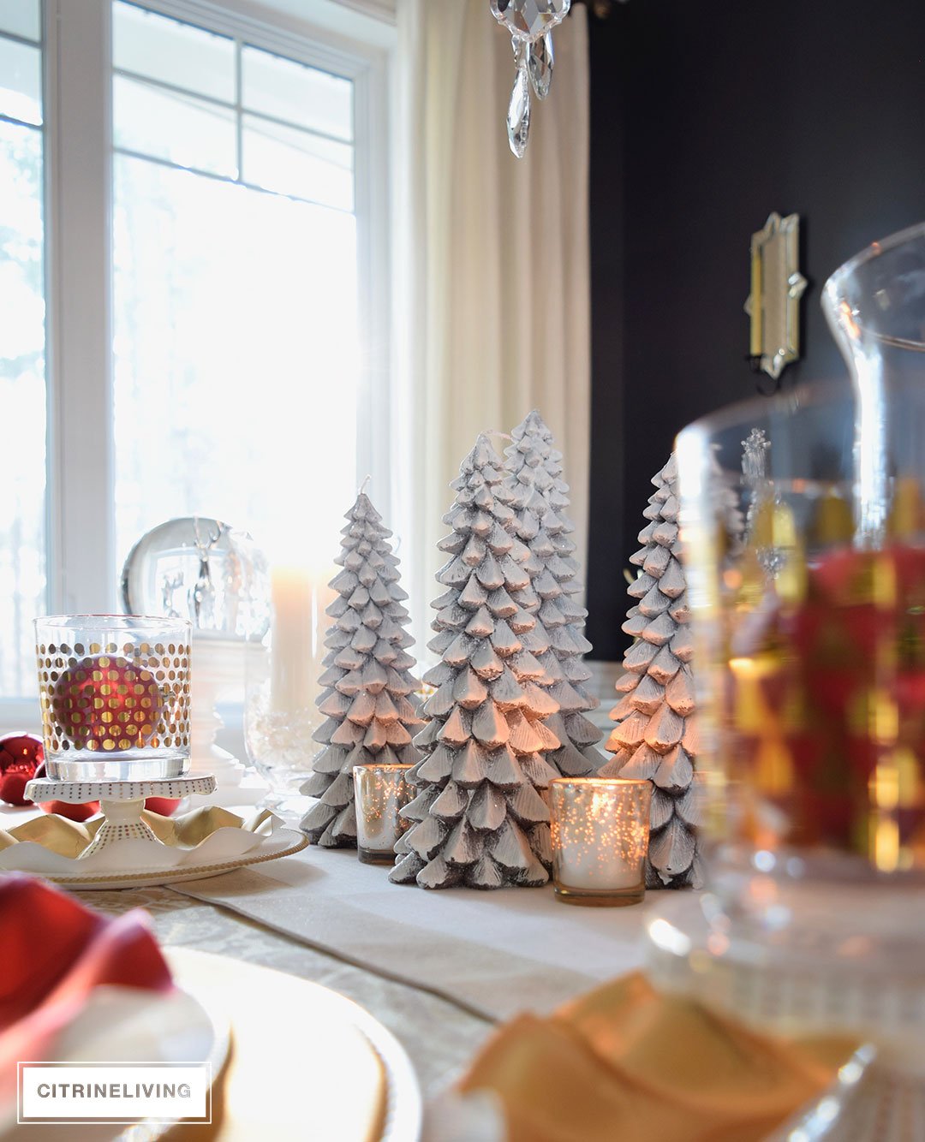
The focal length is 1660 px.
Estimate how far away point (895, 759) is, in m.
0.580
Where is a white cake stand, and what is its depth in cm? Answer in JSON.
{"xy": [119, 803], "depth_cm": 103.2}
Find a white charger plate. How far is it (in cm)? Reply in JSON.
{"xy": [185, 871], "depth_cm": 96.6}
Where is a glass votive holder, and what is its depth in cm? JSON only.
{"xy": [115, 697], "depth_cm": 101.0}
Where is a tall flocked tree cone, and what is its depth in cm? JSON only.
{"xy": [482, 707], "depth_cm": 100.5}
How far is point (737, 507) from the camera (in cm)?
60.7
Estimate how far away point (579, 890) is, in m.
0.913
